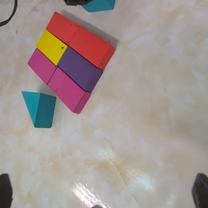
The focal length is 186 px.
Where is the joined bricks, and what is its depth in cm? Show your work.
Location: (72, 59)
Edge pixels: (52, 90), (85, 29)
Span in pixels = sqrt((85 - 52)^2 + (90 - 29)^2) = 69 px
True span: about 8.7 cm
Depth = focal length * true span / span in pixels = 186 * 8.7 / 69 = 23.5 cm
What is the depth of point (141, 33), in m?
0.217
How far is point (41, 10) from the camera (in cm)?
32.6
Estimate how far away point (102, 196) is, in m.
0.195
